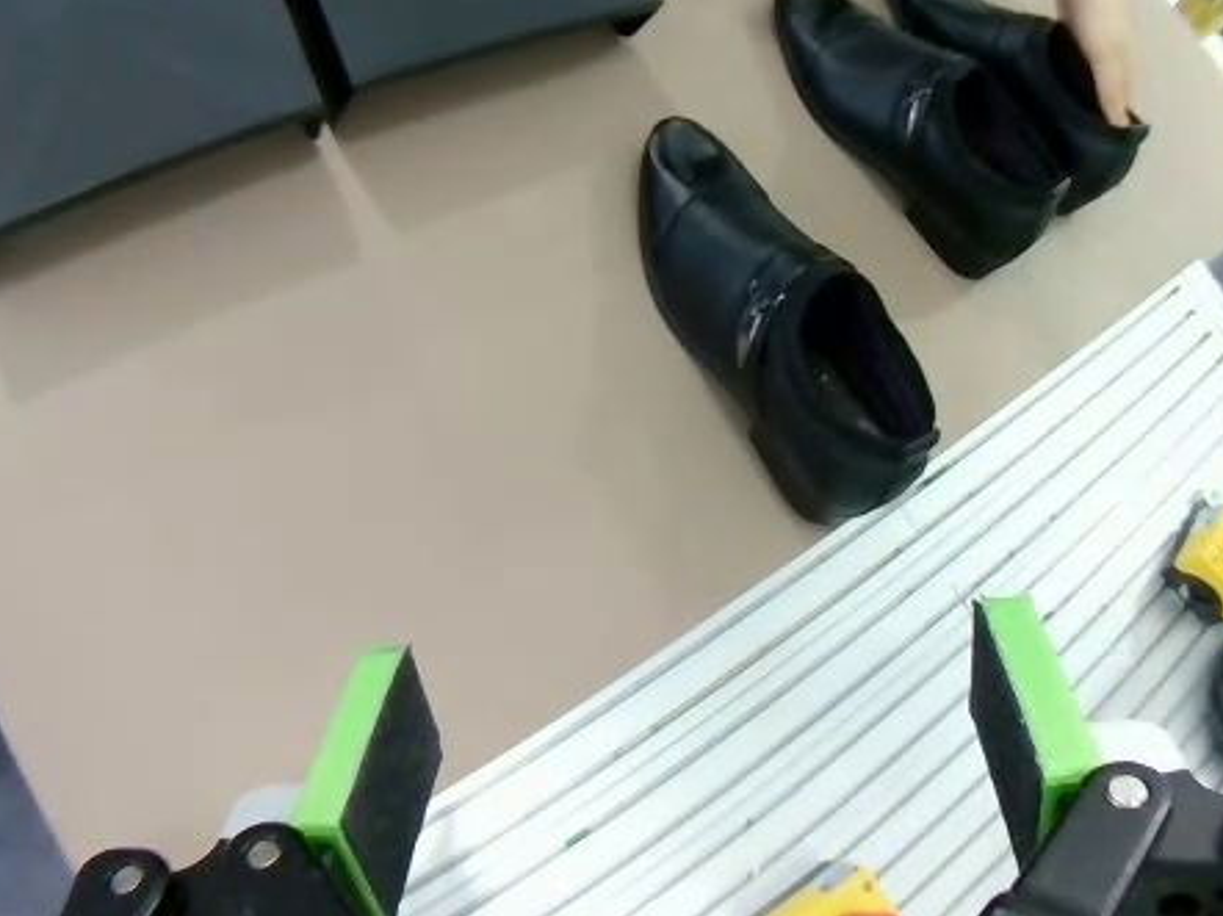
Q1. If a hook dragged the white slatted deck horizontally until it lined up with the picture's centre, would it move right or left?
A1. left

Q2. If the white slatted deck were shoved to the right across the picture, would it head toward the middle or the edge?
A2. the edge

